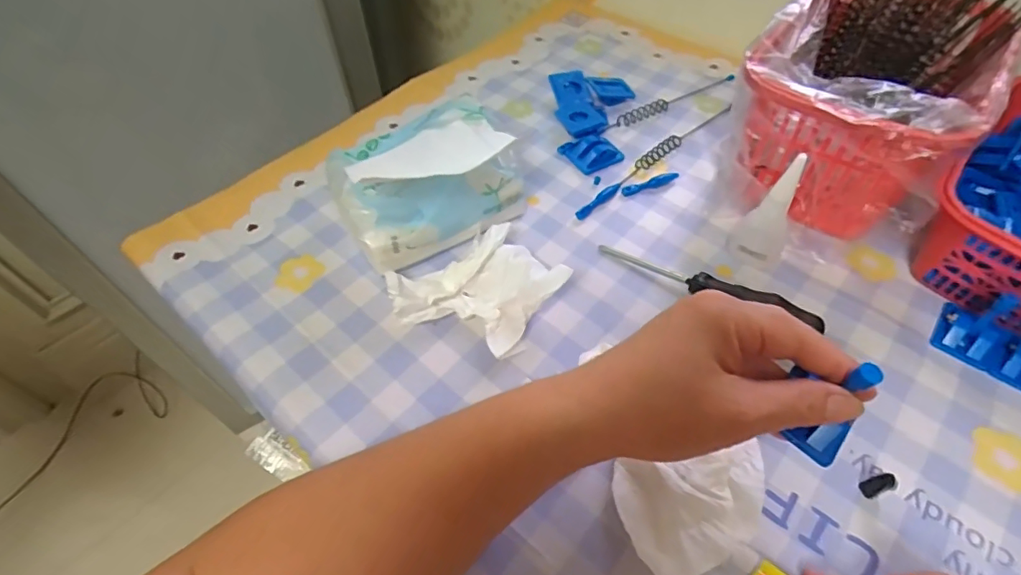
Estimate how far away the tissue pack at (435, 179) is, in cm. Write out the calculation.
Edges: (340, 215), (513, 139)
Actual size ~ 14.6 cm
Size in the image = sqrt((513 - 340)**2 + (215 - 139)**2) = 189 px
Focal length ~ 520 px
Distance = focal length * actual size / size in the image = 520 * 14.6 / 189 = 40.2 cm
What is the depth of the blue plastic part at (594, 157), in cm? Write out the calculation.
Edges: (557, 149), (624, 158)
Actual size ~ 6.2 cm
Size in the image = sqrt((624 - 557)**2 + (158 - 149)**2) = 68 px
Distance = focal length * actual size / size in the image = 520 * 6.2 / 68 = 47.4 cm
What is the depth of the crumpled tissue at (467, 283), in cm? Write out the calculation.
Edges: (387, 272), (505, 356)
Actual size ~ 10.2 cm
Size in the image = sqrt((505 - 387)**2 + (356 - 272)**2) = 145 px
Distance = focal length * actual size / size in the image = 520 * 10.2 / 145 = 36.6 cm
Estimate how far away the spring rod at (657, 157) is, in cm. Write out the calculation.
Edges: (576, 218), (728, 105)
Actual size ~ 17.6 cm
Size in the image = sqrt((728 - 576)**2 + (218 - 105)**2) = 189 px
Distance = focal length * actual size / size in the image = 520 * 17.6 / 189 = 48.4 cm
